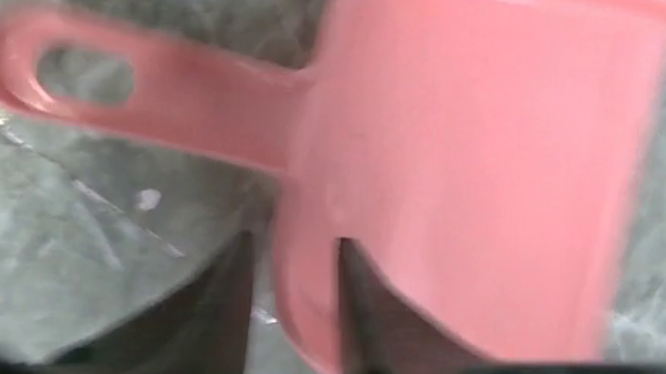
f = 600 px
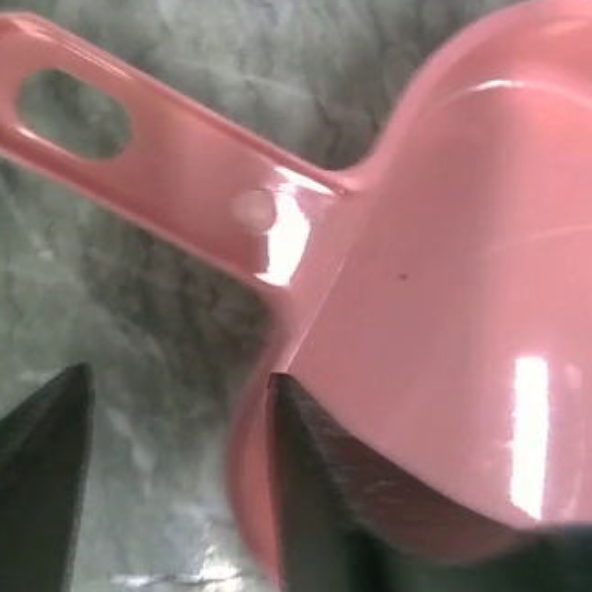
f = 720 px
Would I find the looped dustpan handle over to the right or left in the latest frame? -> left
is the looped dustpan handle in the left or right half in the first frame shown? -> left
